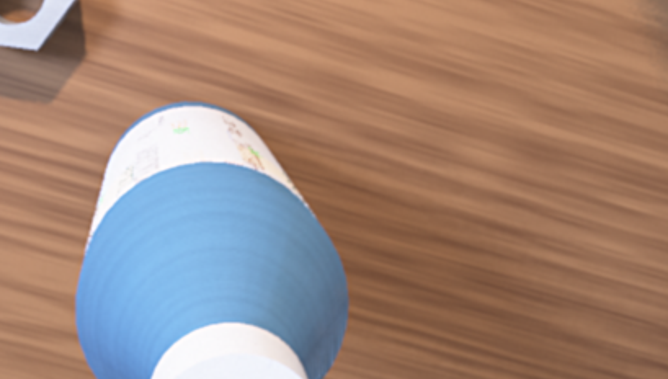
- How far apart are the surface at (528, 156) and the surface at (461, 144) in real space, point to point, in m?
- 0.03 m or so.
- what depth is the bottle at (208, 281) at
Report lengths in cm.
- It's about 17 cm away.
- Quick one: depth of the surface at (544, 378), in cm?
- I'd estimate 37 cm.
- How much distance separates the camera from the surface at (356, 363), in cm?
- That's 36 cm.
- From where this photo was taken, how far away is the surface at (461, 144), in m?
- Somewhere near 0.34 m.
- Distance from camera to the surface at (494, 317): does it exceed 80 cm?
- No.
